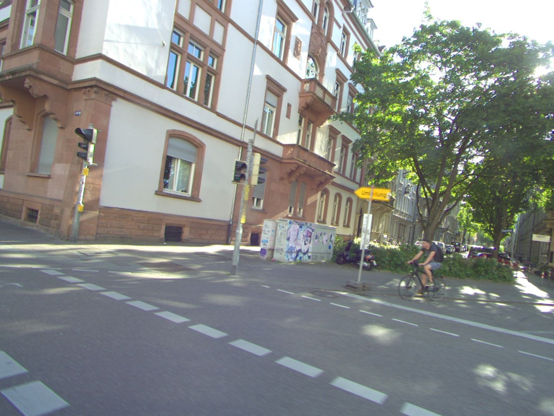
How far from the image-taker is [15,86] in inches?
478

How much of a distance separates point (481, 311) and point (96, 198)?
12011 millimetres

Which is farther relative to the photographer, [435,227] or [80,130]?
[435,227]

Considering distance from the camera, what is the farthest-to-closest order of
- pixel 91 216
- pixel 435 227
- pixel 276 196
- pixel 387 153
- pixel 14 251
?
1. pixel 435 227
2. pixel 276 196
3. pixel 387 153
4. pixel 91 216
5. pixel 14 251

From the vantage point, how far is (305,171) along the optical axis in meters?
20.8

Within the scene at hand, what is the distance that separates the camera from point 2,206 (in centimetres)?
1389

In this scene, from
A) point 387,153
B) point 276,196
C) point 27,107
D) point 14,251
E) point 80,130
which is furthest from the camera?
point 276,196

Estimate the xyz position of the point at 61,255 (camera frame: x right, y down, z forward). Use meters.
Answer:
(-5.29, 1.13, 8.61)

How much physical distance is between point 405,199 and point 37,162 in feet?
136

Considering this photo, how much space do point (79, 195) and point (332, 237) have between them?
33.6ft

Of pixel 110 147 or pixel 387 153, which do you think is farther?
pixel 387 153

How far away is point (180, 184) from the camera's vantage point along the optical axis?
1478 centimetres

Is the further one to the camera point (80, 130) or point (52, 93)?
point (52, 93)

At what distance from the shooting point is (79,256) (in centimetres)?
876

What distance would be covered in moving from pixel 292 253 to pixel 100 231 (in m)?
6.67

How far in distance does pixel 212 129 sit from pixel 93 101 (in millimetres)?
4929

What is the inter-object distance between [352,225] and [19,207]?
23.6 metres

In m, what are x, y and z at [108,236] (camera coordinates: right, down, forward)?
(-5.62, 0.93, 11.64)

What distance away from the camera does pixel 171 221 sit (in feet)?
45.0

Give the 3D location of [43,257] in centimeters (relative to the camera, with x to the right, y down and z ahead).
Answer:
(-545, 111, 818)

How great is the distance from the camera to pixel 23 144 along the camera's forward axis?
13.6 metres

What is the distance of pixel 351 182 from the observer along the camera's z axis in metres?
28.8

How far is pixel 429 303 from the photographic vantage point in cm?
957
